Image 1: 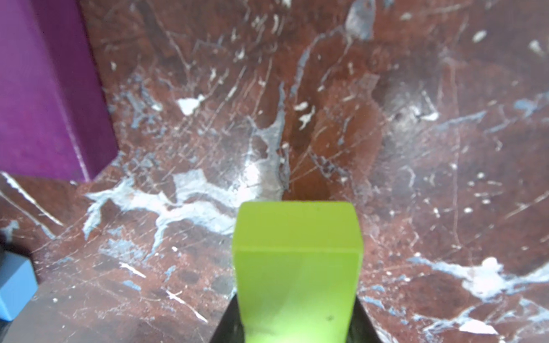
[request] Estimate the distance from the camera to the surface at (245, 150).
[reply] 3.5 in
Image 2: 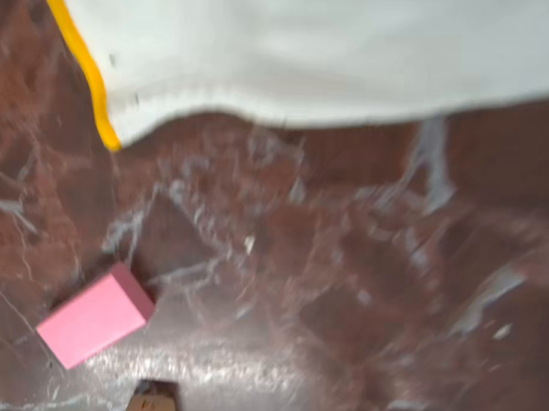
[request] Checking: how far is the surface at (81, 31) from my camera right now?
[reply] 5.9 in
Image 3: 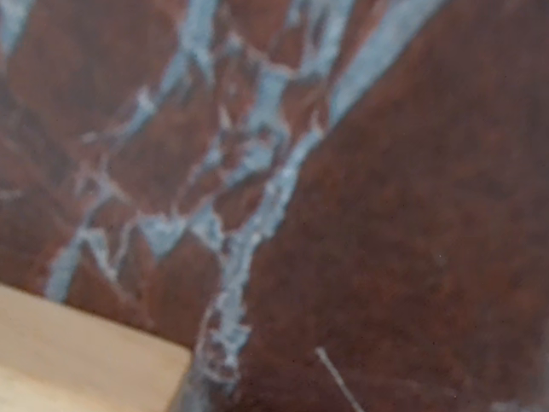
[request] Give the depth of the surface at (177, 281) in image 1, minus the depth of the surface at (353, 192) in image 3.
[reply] 2.9 in
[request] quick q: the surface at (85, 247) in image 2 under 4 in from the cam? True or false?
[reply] False
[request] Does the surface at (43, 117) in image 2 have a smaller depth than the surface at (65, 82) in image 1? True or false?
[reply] False
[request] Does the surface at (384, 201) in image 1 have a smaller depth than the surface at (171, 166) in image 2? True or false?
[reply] True
